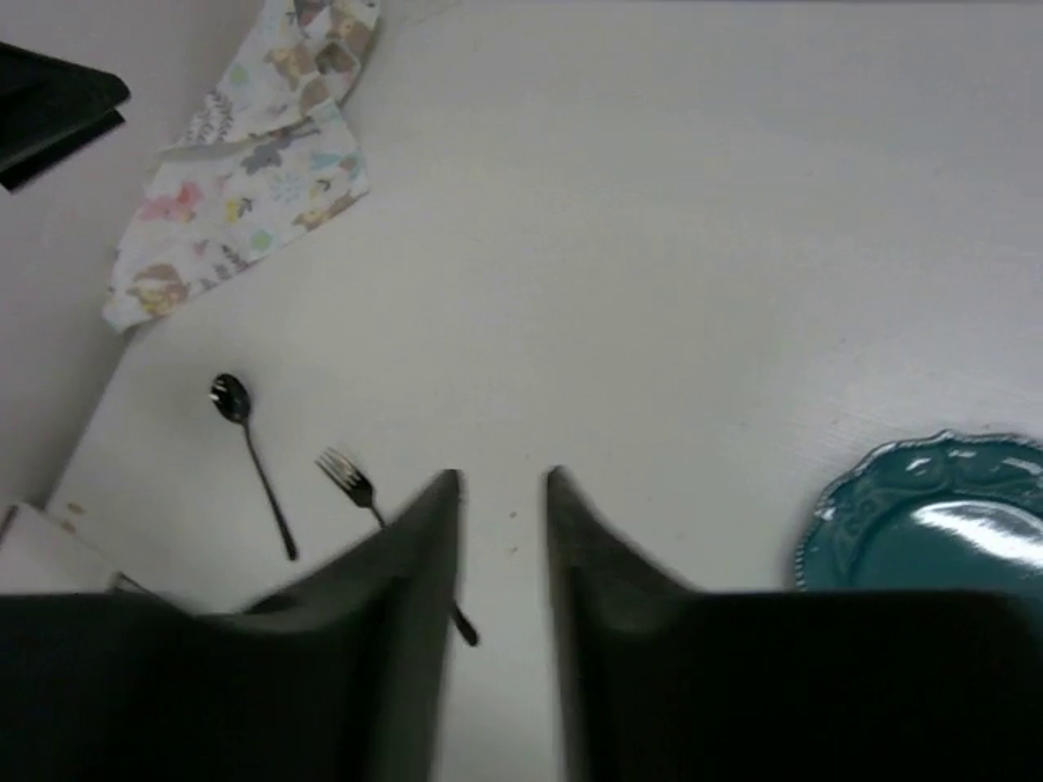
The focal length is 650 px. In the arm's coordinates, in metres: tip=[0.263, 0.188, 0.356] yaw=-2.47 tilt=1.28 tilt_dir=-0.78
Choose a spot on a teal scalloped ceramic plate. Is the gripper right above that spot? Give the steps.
Teal scalloped ceramic plate: at (888, 523)
Spot straight below the gripper: (703, 591)
Error right in the image ~ 0.119 m
Error up in the image ~ 0.034 m
Image right, in the arm's axes = (cos(yaw), sin(yaw)) = (cos(-2.47), sin(-2.47)) = (-0.783, -0.622)
Image up, in the arm's axes = (-sin(yaw), cos(yaw)) = (0.622, -0.783)
Move = error right * image right + error up * image up = 0.119 * (-0.783, -0.622) + 0.034 * (0.622, -0.783) = (-0.072, -0.101) m
Target = tip + move = (0.263, 0.188) + (-0.072, -0.101) = (0.191, 0.087) m
Distance to move = sqrt((-0.072)**2 + (-0.101)**2) = 0.124 m
Lined up (within 0.02 m)? 0.124 >= 0.02, so no
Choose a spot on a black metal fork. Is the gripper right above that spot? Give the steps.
Black metal fork: at (349, 486)
Spot straight below the gripper: (703, 591)
Error right in the image ~ -0.289 m
Error up in the image ~ 0.098 m
Image right, in the arm's axes = (cos(yaw), sin(yaw)) = (cos(-2.47), sin(-2.47)) = (-0.783, -0.622)
Image up, in the arm's axes = (-sin(yaw), cos(yaw)) = (0.622, -0.783)
Move = error right * image right + error up * image up = -0.289 * (-0.783, -0.622) + 0.098 * (0.622, -0.783) = (0.287, 0.103) m
Target = tip + move = (0.263, 0.188) + (0.287, 0.103) = (0.550, 0.291) m
Distance to move = sqrt(0.287**2 + 0.103**2) = 0.305 m
Lined up (within 0.02 m)? 0.305 >= 0.02, so no
